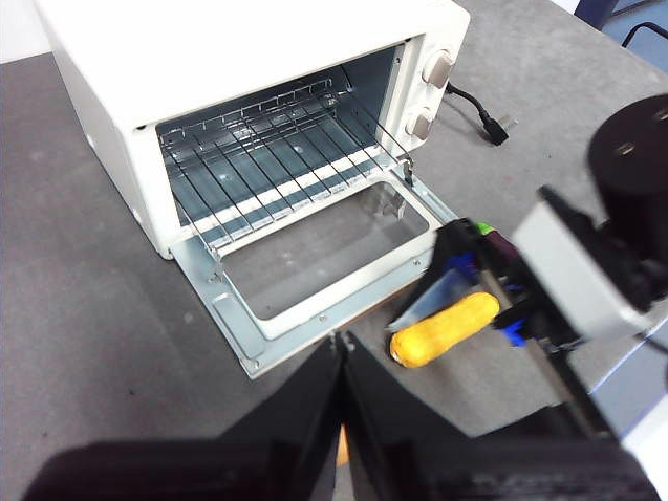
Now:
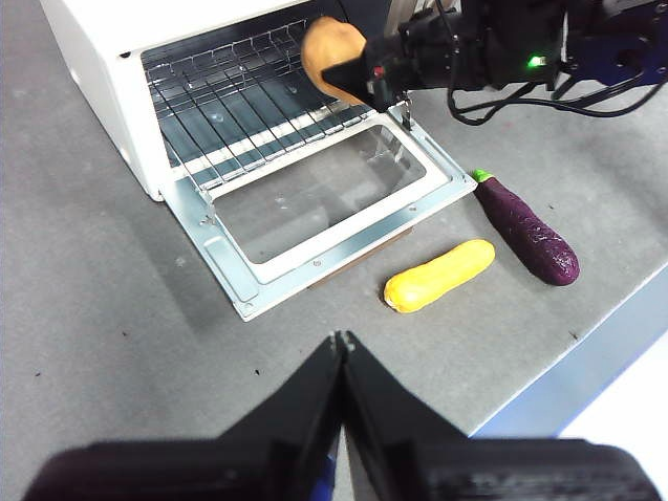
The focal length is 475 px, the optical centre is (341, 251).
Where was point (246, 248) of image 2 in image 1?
[253, 304]
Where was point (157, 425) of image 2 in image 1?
hidden
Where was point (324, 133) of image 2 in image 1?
[328, 191]
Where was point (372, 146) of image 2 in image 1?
[376, 201]
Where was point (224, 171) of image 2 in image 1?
[232, 229]
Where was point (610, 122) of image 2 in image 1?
hidden
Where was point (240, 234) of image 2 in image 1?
[247, 290]
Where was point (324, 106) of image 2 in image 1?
[328, 164]
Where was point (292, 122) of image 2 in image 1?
[297, 180]
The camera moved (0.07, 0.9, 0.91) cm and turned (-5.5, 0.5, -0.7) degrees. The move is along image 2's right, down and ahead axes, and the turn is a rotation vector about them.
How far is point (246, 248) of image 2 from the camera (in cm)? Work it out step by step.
Same point in image 1: (253, 304)
Lens distortion: small
With the camera's turn undone = (253, 304) rotated by (5.5, -0.5, 0.7) degrees = (249, 257)
Disparity in y = 257 - 248 = 9 px, too small to triangulate
Estimated depth ≈ 48.8 cm
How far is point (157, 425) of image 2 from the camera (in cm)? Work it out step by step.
Same point in image 1: hidden, so can't triangulate
Estimated depth ≈ 39.6 cm
